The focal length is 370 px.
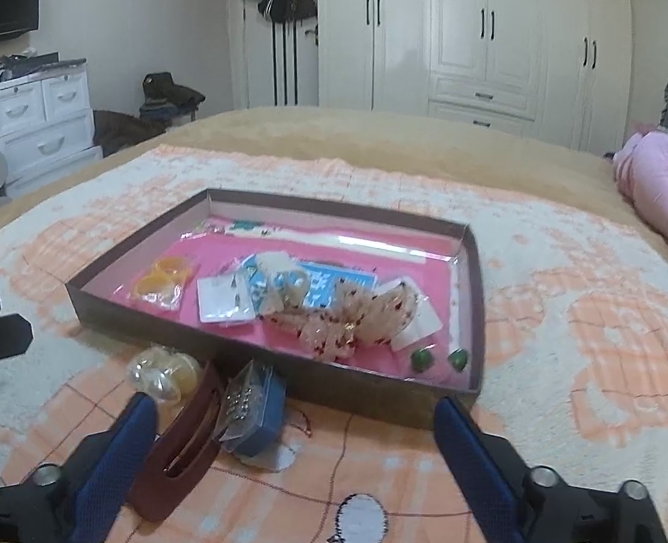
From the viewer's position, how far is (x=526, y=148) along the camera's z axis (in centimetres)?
115.4

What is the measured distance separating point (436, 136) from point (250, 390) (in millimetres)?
1103

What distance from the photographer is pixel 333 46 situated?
232.6 centimetres

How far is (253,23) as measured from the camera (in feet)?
9.084

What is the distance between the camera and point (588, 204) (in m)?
0.641

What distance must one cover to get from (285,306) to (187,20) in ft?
9.920

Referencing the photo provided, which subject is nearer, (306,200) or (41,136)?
(306,200)

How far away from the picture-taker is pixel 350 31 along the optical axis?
2.240m

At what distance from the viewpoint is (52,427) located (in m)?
0.159

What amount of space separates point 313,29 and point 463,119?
149.3cm

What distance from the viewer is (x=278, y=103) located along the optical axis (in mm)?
3141

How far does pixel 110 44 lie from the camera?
1.623 m

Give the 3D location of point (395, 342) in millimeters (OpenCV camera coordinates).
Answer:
(40, 44, 231)

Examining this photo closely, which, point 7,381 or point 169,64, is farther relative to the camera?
point 169,64

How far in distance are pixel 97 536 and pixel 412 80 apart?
108.20 inches

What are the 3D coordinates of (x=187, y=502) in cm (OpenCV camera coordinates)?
(-6.8, 11.1, 14.2)

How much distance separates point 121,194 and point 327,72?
236.3 centimetres

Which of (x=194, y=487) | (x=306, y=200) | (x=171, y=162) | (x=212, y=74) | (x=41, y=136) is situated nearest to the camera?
(x=194, y=487)

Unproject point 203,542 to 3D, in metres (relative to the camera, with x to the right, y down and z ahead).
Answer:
(-0.056, 0.121, 0.125)

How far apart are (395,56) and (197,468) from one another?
8.900ft

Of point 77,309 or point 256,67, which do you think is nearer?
point 77,309

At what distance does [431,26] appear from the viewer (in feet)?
6.865

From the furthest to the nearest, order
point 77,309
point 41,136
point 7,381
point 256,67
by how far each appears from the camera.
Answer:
1. point 256,67
2. point 41,136
3. point 77,309
4. point 7,381
